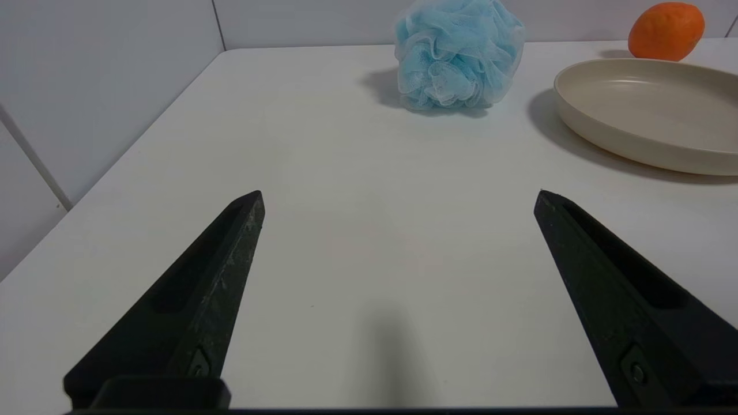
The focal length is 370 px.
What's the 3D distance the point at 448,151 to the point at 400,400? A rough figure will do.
9in
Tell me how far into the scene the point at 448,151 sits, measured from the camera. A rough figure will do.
13in
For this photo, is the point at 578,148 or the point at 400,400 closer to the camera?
the point at 400,400
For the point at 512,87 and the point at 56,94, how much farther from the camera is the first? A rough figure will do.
6in
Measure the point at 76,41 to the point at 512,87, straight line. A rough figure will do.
17in
